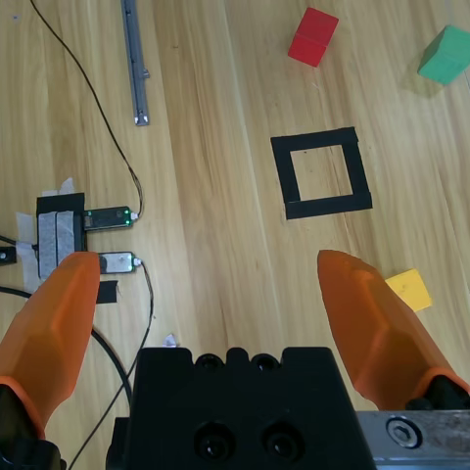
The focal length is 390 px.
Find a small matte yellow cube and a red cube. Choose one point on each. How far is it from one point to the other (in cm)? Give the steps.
Small matte yellow cube: at (407, 284), depth ~ 39.1 cm
Red cube: at (312, 38), depth ~ 44.3 cm
Offset in the image plane ~ 29.2 cm
Depth offset = 44.3 - 39.1 = 5.2 cm
Total distance = sqrt(offset in the image plane**2 + depth offset**2) = sqrt(29.2**2 + 5.2**2) = 29.7 cm
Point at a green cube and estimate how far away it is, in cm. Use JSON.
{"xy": [449, 54], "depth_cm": 43.3}
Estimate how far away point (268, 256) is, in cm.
43.6
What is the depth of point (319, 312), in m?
0.427
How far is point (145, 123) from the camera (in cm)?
45.6
